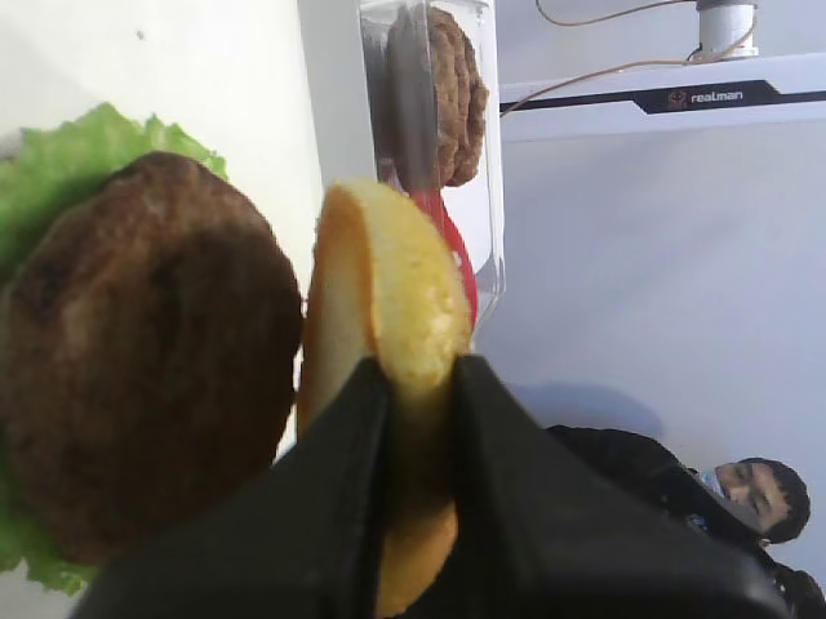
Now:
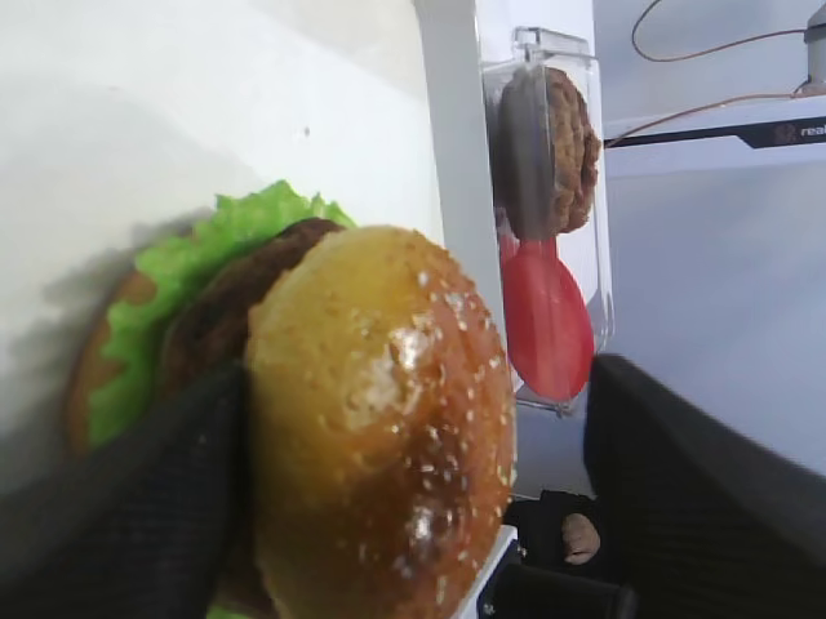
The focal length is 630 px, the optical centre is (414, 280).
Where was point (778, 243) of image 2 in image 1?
[669, 207]
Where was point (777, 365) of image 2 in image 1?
[666, 322]
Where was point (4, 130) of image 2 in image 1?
out of view
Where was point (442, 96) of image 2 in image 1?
[316, 30]
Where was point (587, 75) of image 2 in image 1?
[479, 23]
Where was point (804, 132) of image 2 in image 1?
[694, 98]
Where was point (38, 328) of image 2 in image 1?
out of view
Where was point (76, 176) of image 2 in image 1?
out of view
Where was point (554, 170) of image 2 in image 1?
[437, 117]
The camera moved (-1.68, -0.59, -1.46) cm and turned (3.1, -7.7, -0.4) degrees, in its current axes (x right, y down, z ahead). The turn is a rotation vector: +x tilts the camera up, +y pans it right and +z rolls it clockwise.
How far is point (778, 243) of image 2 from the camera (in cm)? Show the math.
Same point in image 1: (669, 207)
Lens distortion: small
With the camera's turn undone = (669, 207) rotated by (-3.1, 7.7, 0.4) degrees = (773, 240)
Disparity in x = 773 − 778 = -5 px, too small to triangulate
Depth ≈ 149.4 cm
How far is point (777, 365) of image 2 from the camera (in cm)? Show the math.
Same point in image 1: (666, 322)
Lens distortion: small
With the camera's turn undone = (666, 322) rotated by (-3.1, 7.7, 0.4) degrees = (772, 363)
Disparity in x = 772 − 777 = -5 px, too small to triangulate
Depth ≈ 158.8 cm
